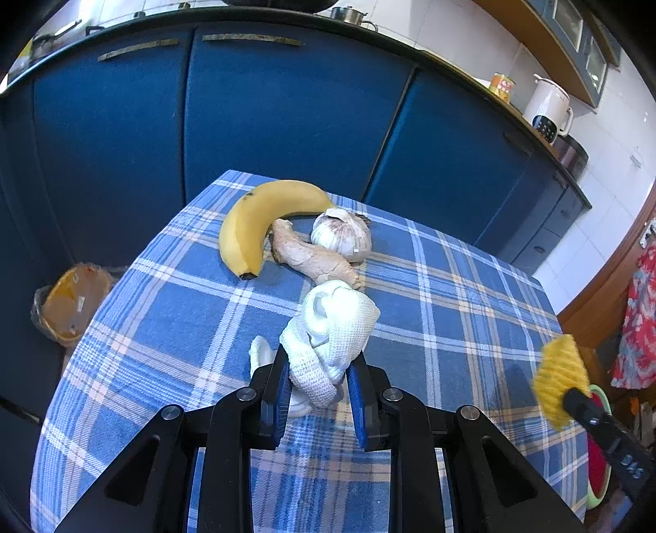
1. the surface at x=249, y=107 or the surface at x=261, y=142 nearer to camera
The surface at x=249, y=107.
2. Which is nearer to us in this shot, the surface at x=461, y=403 or the surface at x=123, y=258?
The surface at x=461, y=403.
3. farther from camera: the surface at x=338, y=411 or the surface at x=390, y=280?
The surface at x=390, y=280.
4. Report the point-to-point distance between the surface at x=338, y=411 and the surface at x=390, y=280.
Approx. 5.1 inches.
